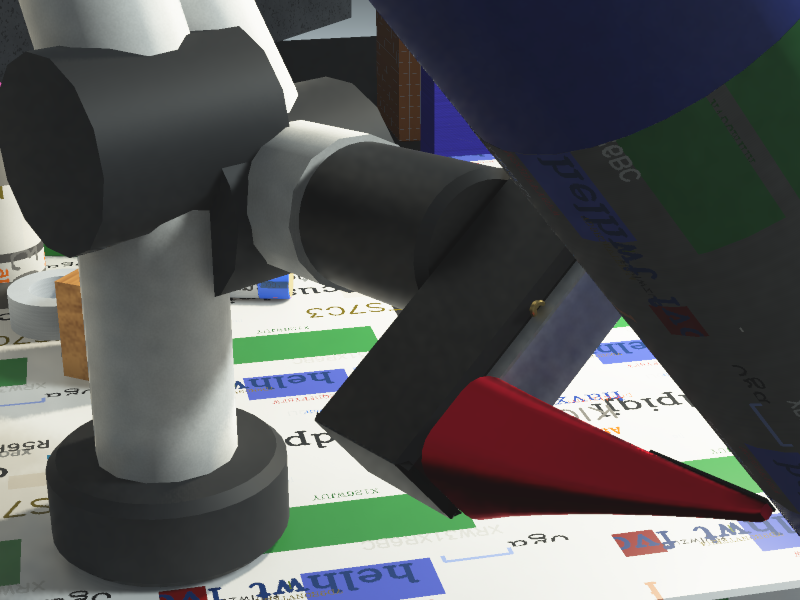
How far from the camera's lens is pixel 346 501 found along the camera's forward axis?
585 mm

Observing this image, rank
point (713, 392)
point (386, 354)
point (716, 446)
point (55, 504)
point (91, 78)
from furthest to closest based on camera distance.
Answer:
point (716, 446), point (55, 504), point (91, 78), point (386, 354), point (713, 392)

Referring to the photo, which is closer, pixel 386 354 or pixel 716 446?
pixel 386 354

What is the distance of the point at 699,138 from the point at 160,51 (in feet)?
0.99

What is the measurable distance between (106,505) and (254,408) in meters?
0.15

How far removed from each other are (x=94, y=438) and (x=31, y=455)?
8.6 cm

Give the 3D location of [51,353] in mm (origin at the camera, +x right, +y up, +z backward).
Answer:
(-175, -27, -722)

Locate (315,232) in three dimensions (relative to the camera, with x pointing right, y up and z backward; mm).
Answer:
(-27, 22, -461)

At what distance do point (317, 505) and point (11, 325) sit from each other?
24.9 cm

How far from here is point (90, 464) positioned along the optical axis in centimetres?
54.3

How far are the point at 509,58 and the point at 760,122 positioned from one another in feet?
0.13

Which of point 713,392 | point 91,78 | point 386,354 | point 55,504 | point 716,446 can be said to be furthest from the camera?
point 716,446

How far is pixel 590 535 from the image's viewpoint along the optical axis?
1.839ft

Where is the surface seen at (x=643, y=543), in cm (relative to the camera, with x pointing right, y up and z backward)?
(9.4, -9.4, -55.5)

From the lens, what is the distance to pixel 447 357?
0.38 m

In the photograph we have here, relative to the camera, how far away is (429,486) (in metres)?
0.37

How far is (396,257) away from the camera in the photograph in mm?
421

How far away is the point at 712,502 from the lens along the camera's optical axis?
1.010 feet

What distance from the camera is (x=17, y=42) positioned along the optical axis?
4.16m

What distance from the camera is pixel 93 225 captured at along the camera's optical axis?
1.549 feet

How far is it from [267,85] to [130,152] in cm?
6.1

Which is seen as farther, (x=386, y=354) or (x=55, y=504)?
(x=55, y=504)

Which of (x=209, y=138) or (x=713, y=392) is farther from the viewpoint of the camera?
(x=209, y=138)
